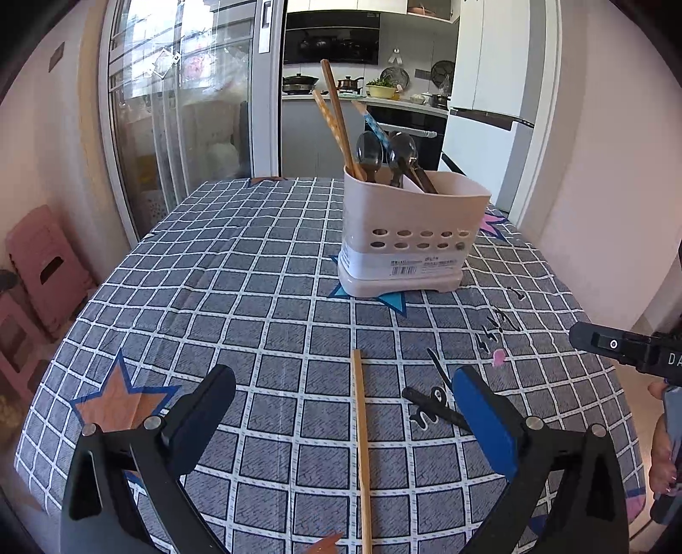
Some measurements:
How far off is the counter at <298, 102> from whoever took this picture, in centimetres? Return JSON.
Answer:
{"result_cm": 157.4}
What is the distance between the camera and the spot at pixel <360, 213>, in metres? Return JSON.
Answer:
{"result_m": 0.233}
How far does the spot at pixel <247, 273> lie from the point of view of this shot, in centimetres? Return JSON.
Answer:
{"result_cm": 31.5}
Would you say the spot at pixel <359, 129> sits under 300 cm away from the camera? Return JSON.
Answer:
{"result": true}
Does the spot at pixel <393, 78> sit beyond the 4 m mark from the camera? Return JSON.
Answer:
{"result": false}
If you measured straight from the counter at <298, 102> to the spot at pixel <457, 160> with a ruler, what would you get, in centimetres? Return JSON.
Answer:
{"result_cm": 131.5}
